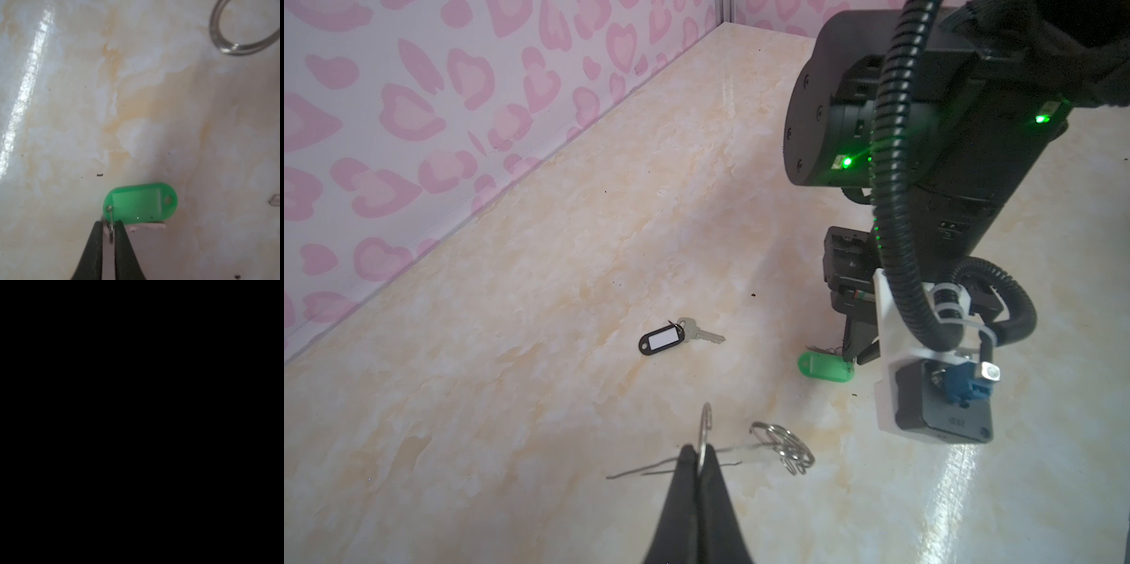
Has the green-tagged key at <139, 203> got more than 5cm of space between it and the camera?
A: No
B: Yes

B

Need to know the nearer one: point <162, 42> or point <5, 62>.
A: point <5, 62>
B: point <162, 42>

A

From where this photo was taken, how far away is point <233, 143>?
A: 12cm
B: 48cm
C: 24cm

A

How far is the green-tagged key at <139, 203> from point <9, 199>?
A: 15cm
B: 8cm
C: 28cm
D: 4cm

B

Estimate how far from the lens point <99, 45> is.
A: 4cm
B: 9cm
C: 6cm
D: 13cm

B

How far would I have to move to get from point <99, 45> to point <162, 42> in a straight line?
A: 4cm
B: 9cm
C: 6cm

A

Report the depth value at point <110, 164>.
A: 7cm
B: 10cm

B

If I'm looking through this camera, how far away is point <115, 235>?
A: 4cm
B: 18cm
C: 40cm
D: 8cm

D

